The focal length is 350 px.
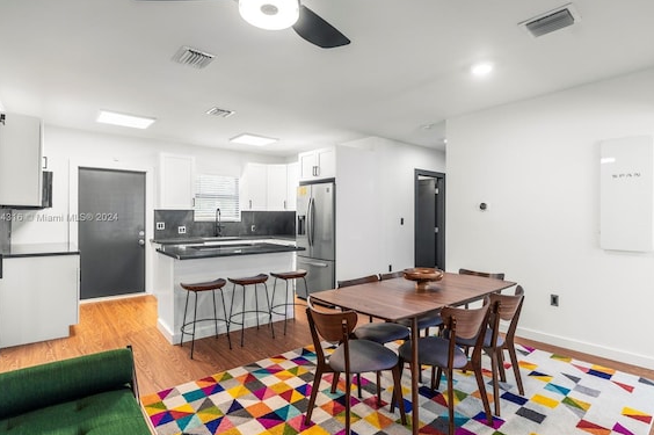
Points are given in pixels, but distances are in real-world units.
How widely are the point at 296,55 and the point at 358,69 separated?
585 millimetres

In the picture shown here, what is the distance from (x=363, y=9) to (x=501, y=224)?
291 cm

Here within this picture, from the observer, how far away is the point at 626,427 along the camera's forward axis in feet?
7.12

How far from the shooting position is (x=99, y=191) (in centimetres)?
560

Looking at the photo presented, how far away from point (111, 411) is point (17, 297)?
122 inches

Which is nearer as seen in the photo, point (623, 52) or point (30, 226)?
point (623, 52)

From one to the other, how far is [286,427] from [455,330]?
1216mm

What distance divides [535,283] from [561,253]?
430mm

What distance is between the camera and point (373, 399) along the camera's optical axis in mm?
2533

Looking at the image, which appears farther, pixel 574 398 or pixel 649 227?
pixel 649 227

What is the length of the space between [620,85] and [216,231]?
614cm

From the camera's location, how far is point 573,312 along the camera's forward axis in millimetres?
3467

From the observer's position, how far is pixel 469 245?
4.36m

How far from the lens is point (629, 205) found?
3.10 meters

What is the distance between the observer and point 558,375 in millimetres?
2877

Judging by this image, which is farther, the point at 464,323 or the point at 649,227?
the point at 649,227

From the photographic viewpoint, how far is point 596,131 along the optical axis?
3337 mm

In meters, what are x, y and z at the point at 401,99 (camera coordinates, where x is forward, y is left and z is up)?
(3.89, -0.84, 1.31)

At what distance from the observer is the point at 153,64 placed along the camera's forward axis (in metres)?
3.08

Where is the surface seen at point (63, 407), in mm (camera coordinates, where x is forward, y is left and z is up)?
(1624, 1173, -848)

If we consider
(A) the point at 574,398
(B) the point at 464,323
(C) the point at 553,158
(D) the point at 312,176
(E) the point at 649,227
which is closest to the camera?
(B) the point at 464,323

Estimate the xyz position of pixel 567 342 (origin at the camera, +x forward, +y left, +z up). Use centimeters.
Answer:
(348, -244, -127)

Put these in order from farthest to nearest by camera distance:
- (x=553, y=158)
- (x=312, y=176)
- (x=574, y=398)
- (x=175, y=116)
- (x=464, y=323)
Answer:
(x=312, y=176), (x=175, y=116), (x=553, y=158), (x=574, y=398), (x=464, y=323)
